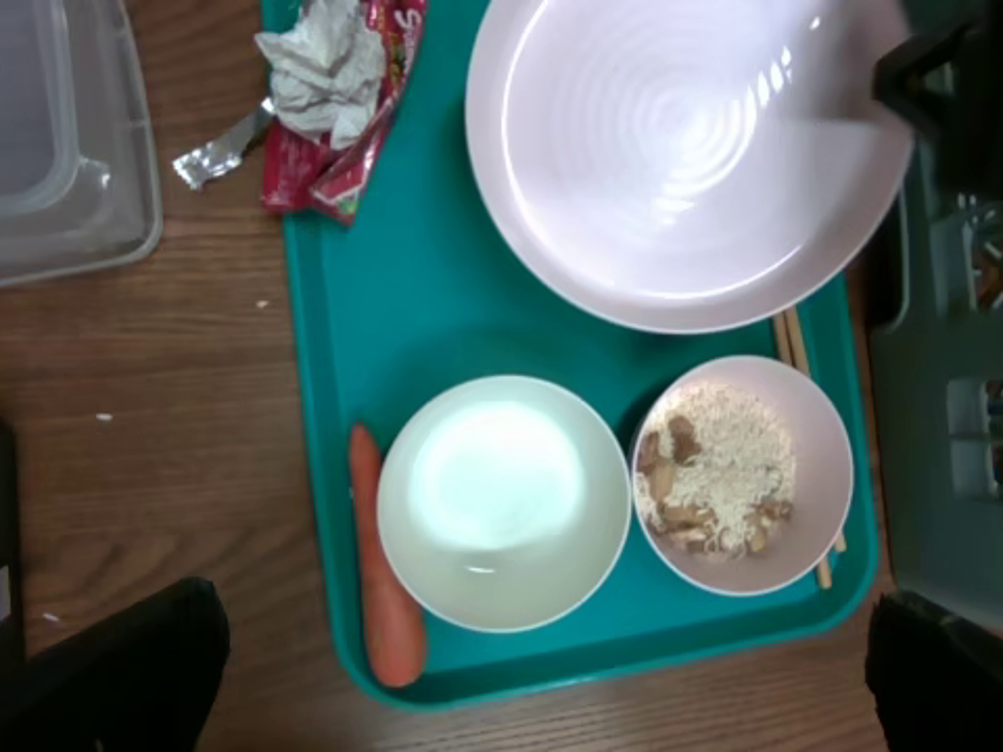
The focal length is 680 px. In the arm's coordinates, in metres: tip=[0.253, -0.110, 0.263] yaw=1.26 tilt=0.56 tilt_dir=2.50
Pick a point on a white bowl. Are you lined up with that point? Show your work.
White bowl: pixel (502, 477)
Going straight down, the gripper lands at: (448, 476)
Offset right in the picture ≈ 0.029 m
Offset up in the picture ≈ -0.001 m
Picture right, in the arm's axes = (cos(yaw), sin(yaw)) = (cos(1.26), sin(1.26)) = (0.306, 0.952)
Picture up, in the arm's axes = (-sin(yaw), cos(yaw)) = (-0.952, 0.306)
Move = offset right × picture right + offset up × picture up = 0.029 × (0.306, 0.952) + (-0.001) × (-0.952, 0.306) = (0.010, 0.027) m
Goal = tip + move = (0.253, -0.110) + (0.010, 0.027) = (0.263, -0.083) m
Distance to move = √(0.010² + 0.027²) = 0.029 m
Lined up (within 0.02 m)? 0.029 ≥ 0.02, so no
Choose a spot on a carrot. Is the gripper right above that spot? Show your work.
Carrot: pixel (391, 613)
Going straight down, the gripper lands at: (448, 476)
Offset right in the picture ≈ -0.027 m
Offset up in the picture ≈ -0.064 m
Picture right, in the arm's axes = (cos(yaw), sin(yaw)) = (cos(1.26), sin(1.26)) = (0.306, 0.952)
Picture up, in the arm's axes = (-sin(yaw), cos(yaw)) = (-0.952, 0.306)
Move = offset right × picture right + offset up × picture up = -0.027 × (0.306, 0.952) + (-0.064) × (-0.952, 0.306) = (0.053, -0.045) m
Goal = tip + move = (0.253, -0.110) + (0.053, -0.045) = (0.306, -0.155) m
Distance to move = √(0.053² + (-0.045)²) = 0.070 m
Lined up (within 0.02 m)? 0.070 ≥ 0.02, so no
